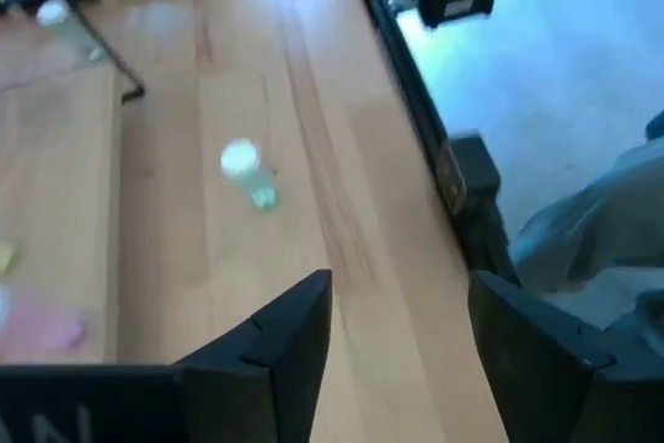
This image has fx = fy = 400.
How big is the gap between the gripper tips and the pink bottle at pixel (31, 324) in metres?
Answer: 0.28 metres
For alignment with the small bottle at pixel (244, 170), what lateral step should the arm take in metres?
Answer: 0.10 metres left
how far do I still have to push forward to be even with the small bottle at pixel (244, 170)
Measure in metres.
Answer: 0.18 metres
